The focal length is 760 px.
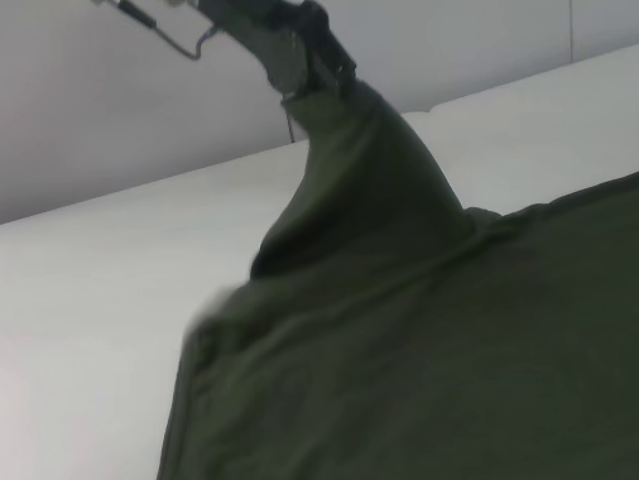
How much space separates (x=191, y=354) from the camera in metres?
0.48

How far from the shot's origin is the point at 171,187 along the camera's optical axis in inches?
32.06

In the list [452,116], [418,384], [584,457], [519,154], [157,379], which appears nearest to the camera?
[584,457]

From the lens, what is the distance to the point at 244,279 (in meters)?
0.59

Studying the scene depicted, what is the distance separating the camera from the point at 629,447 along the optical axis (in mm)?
342

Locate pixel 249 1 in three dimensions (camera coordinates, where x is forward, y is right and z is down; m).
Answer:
(0.547, -0.049, -0.169)

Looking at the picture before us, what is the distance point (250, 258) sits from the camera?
616mm

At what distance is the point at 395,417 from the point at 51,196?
1.905ft

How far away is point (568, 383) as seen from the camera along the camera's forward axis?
0.39 metres

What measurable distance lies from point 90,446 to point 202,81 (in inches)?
20.17

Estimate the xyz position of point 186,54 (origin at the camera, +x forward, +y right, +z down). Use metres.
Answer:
(0.843, -0.145, -0.202)

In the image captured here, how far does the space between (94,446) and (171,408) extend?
46mm

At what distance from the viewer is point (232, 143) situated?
0.90 meters

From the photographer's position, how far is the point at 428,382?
41.2 cm

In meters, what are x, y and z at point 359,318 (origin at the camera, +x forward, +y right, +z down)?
(0.480, 0.025, 0.050)

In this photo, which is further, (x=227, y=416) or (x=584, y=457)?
(x=227, y=416)

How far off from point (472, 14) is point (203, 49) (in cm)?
32.8

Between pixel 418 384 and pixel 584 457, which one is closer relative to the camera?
pixel 584 457

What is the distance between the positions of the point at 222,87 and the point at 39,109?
0.19 metres

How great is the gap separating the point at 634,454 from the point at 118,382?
307mm

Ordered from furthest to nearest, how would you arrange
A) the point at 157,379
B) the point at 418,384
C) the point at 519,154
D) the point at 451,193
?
the point at 519,154 → the point at 451,193 → the point at 157,379 → the point at 418,384

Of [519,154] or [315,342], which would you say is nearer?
[315,342]

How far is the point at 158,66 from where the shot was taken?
0.84 m
